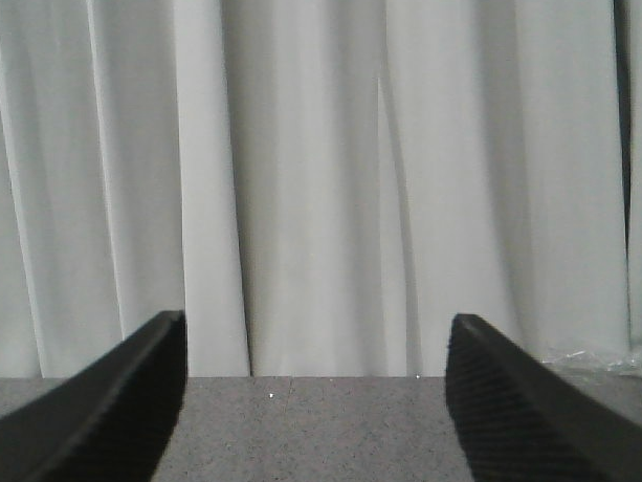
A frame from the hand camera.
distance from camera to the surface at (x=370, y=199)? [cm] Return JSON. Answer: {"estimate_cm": 74.2}
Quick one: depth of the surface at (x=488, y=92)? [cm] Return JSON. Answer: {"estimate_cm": 70.2}
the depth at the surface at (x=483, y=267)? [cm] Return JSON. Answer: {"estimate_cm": 74.9}
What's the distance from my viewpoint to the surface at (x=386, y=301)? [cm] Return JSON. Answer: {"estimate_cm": 78.0}
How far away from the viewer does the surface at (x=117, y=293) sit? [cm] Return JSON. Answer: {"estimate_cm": 78.0}
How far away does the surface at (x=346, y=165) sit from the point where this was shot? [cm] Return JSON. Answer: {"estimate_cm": 72.9}
